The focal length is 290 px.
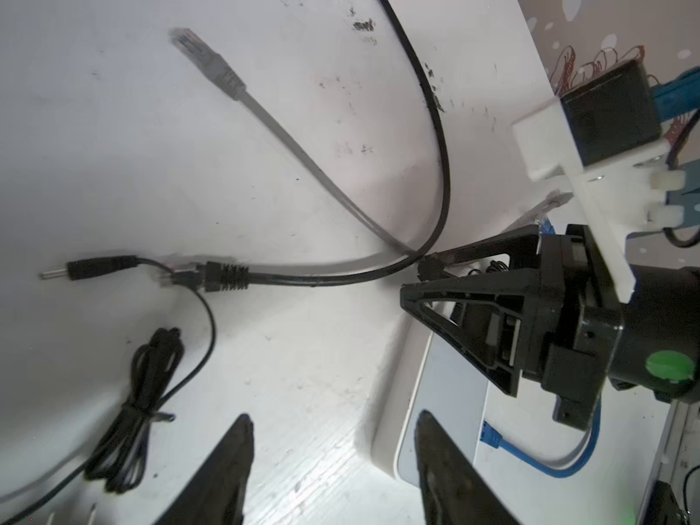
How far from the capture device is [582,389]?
0.454ft

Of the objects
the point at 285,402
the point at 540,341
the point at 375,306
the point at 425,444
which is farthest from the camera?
the point at 375,306

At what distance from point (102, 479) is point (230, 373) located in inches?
2.41

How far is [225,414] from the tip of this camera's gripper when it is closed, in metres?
0.087

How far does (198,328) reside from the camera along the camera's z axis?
15.2cm

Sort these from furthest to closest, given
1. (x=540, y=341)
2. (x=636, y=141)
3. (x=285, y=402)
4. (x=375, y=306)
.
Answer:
(x=375, y=306) → (x=285, y=402) → (x=540, y=341) → (x=636, y=141)

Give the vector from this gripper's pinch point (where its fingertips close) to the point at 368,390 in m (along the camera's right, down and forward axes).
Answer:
(0.018, 0.032, 0.107)

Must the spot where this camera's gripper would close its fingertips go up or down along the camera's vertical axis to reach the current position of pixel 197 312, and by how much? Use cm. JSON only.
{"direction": "up", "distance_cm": 2.4}

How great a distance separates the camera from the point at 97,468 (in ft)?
0.377

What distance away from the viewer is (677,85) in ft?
0.392

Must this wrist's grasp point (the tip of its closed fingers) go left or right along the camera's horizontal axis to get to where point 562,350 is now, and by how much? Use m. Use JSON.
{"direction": "right", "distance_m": 0.100}

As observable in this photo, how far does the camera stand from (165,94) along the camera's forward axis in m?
0.162

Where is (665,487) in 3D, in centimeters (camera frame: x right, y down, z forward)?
(39.0, 26.0, 39.7)

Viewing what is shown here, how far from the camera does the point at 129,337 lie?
0.136 m

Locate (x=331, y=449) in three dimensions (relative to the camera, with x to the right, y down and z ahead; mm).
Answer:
(-12, 106, 181)

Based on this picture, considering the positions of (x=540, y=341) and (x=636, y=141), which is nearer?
(x=636, y=141)

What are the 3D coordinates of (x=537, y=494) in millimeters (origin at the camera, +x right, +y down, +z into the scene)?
(166, 192, 277)

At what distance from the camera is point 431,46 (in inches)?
12.15

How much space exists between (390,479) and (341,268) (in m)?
0.134

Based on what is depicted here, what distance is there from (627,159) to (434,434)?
12.6 cm

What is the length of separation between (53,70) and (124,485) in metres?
0.184

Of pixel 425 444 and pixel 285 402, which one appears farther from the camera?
pixel 285 402

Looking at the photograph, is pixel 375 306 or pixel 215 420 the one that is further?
pixel 375 306

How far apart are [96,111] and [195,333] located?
118 millimetres

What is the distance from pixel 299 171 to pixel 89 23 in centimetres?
13.2

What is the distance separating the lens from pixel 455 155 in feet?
0.978

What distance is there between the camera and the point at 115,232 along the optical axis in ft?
0.458
